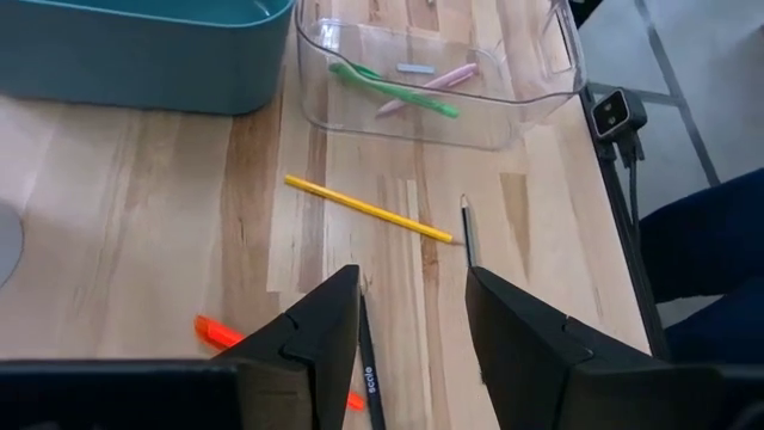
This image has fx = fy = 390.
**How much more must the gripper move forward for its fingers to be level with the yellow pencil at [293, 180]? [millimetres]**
238 mm.

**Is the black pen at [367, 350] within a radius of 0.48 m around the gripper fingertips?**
Yes.

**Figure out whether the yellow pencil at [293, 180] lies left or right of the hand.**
Left.

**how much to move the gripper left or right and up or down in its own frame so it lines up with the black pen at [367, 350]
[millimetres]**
24 mm to the left, 145 mm down.

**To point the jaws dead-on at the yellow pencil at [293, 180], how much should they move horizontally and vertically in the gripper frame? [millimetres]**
92 mm to the left, 31 mm down.

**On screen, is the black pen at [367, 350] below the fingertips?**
Yes.

